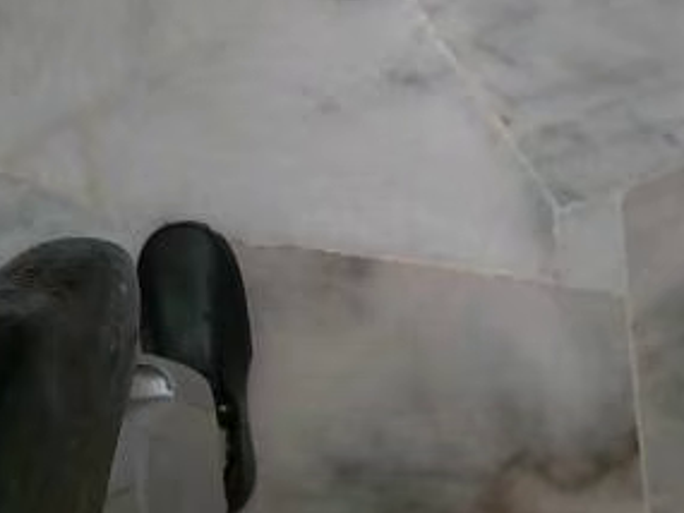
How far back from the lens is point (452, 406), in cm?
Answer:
Approximately 64.0 cm.
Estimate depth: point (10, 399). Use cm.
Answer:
It's about 6.7 cm away.
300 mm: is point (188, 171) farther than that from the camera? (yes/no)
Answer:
Yes
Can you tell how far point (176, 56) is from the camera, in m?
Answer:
Maybe 0.656 m.
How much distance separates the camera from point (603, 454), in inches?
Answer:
It's 25.4 in away.
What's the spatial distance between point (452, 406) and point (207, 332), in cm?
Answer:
Around 16.7 cm, point to point.
